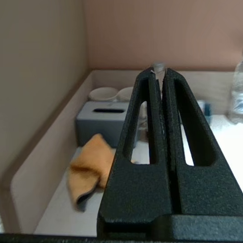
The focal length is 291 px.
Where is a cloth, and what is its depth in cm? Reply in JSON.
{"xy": [91, 163], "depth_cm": 65.1}
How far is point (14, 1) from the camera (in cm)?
48.7
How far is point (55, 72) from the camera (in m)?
0.681
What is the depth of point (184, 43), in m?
0.883
